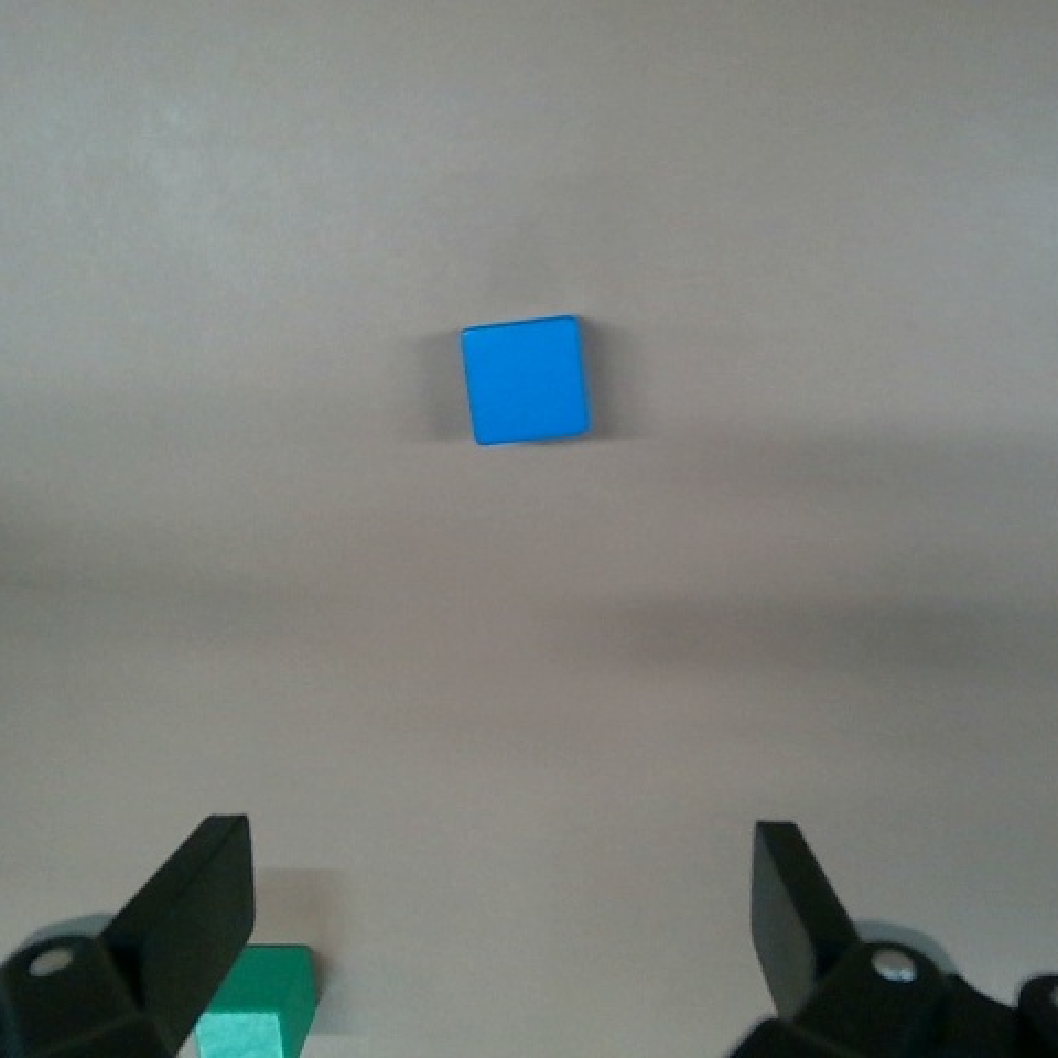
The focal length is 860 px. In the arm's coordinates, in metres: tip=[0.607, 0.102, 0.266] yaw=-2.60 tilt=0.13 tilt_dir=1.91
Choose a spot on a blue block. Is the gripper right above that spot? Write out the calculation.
Blue block: pixel (525, 375)
Where the gripper would land: (553, 525)
Gap right in the picture ≈ -0.009 m
Gap up in the picture ≈ 0.076 m
Picture right, in the arm's axes = (cos(yaw), sin(yaw)) = (cos(-2.60), sin(-2.60)) = (-0.857, -0.516)
Picture up, in the arm's axes = (-sin(yaw), cos(yaw)) = (0.516, -0.857)
Move = gap right * picture right + gap up * picture up = -0.009 * (-0.857, -0.516) + 0.076 * (0.516, -0.857) = (0.047, -0.060) m
New position = tip + move = (0.607, 0.102) + (0.047, -0.060) = (0.654, 0.042) m
Length of the move = sqrt(0.047^2 + (-0.060)^2) = 0.076 m
Lined up (within 0.02 m)? 0.076 >= 0.02, so no
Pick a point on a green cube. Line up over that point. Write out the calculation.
Green cube: pixel (261, 1012)
Where the gripper would land: (553, 525)
Gap right in the picture ≈ -0.159 m
Gap up in the picture ≈ -0.260 m
Picture right, in the arm's axes = (cos(yaw), sin(yaw)) = (cos(-2.60), sin(-2.60)) = (-0.857, -0.516)
Picture up, in the arm's axes = (-sin(yaw), cos(yaw)) = (0.516, -0.857)
Move = gap right * picture right + gap up * picture up = -0.159 * (-0.857, -0.516) + (-0.260) * (0.516, -0.857) = (0.002, 0.305) m
New position = tip + move = (0.607, 0.102) + (0.002, 0.305) = (0.609, 0.407) m
Length of the move = sqrt(0.002^2 + 0.305^2) = 0.305 m
Lined up before the move (within 0.02 m)? 0.305 >= 0.02, so no
